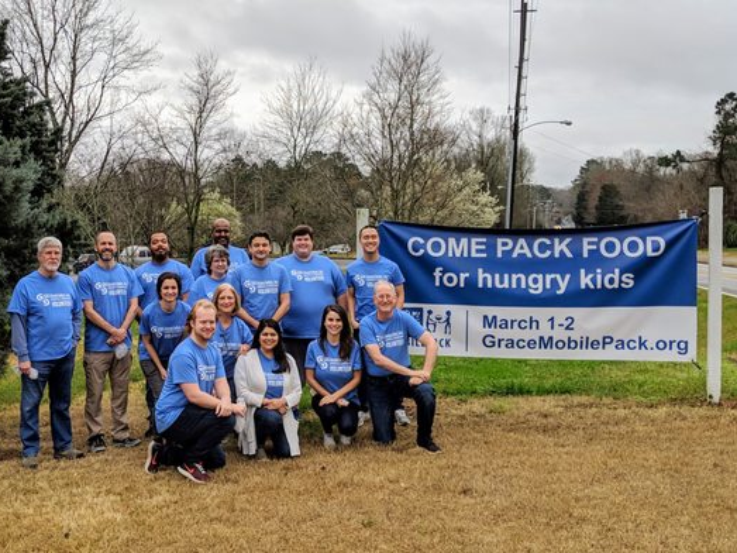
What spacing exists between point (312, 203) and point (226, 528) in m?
24.0

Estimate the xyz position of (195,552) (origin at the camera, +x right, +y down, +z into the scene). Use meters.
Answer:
(-0.94, 1.49, 3.89)

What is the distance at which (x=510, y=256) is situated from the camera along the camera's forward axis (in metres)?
7.47

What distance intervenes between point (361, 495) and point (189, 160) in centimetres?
1947

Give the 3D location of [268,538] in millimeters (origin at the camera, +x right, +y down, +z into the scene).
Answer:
(-564, 1473, 4067)

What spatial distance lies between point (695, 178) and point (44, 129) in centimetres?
6314

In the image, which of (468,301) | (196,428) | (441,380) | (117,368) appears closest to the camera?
(196,428)

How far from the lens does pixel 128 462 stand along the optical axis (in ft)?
18.7

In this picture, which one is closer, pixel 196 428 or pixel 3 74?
pixel 196 428

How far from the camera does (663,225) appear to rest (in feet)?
23.9

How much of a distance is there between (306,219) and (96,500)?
25700 millimetres

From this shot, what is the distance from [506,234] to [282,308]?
103 inches

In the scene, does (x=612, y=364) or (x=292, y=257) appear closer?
(x=292, y=257)

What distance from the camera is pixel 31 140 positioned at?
865 cm

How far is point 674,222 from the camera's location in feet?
23.9

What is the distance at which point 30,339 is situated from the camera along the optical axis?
5604 millimetres

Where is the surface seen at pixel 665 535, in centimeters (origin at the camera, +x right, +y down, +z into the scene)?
(165, 144, 404)

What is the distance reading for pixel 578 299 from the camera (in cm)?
734

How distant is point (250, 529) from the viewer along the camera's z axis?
4.19 metres

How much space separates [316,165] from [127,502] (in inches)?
921

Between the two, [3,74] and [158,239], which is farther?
[3,74]

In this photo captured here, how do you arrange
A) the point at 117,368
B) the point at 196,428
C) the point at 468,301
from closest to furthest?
the point at 196,428 → the point at 117,368 → the point at 468,301

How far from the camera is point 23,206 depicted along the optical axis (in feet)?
21.1
